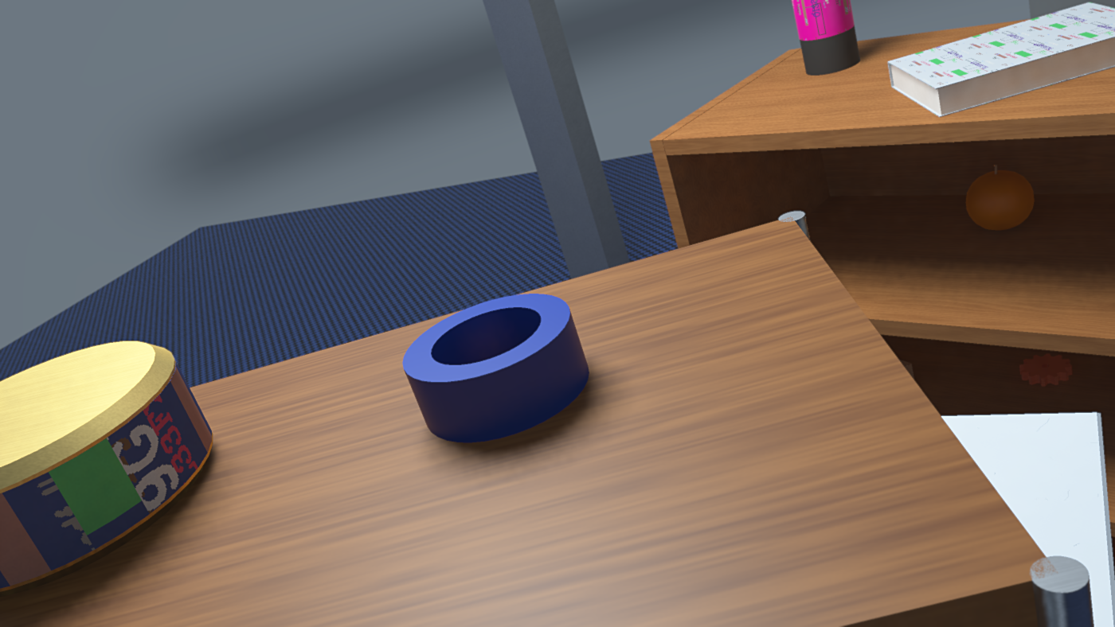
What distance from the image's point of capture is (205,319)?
439.7cm

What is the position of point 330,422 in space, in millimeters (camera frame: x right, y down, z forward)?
(-68, 33, 296)

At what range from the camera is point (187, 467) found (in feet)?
0.914

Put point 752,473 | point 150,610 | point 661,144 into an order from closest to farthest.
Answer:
point 752,473
point 150,610
point 661,144

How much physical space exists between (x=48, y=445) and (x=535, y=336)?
0.127 metres

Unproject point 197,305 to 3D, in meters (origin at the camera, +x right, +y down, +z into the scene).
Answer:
(-1.692, -0.039, 4.633)

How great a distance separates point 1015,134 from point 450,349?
0.675 metres

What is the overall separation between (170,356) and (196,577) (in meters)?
0.079

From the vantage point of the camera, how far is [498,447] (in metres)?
0.253

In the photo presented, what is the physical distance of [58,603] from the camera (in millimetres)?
248

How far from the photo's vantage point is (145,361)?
0.286 meters

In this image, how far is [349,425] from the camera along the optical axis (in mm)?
291

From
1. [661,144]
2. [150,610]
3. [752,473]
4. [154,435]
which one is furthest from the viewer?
[661,144]

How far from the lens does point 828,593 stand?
0.174 m

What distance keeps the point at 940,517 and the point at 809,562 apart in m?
0.026

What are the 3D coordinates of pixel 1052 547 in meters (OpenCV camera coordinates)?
(0.249, 0.118, 0.495)

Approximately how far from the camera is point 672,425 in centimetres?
23.8

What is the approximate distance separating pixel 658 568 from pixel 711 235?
0.952 metres

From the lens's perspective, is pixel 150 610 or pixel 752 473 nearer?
pixel 752 473

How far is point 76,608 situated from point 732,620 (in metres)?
0.166

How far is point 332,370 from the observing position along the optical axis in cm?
33.2

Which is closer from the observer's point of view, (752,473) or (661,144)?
(752,473)
